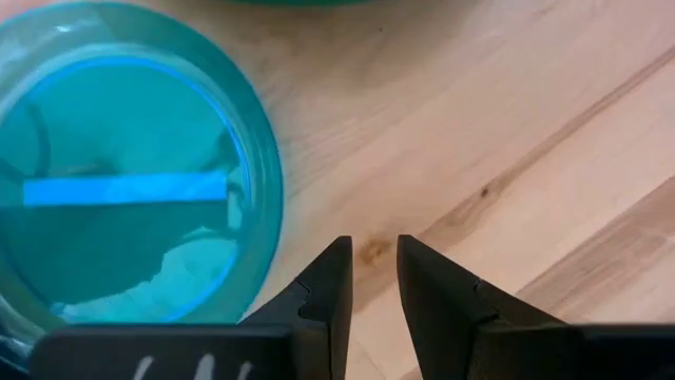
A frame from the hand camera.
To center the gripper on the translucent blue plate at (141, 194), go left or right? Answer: Left.
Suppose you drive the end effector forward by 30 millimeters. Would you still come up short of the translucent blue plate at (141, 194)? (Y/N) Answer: Y.
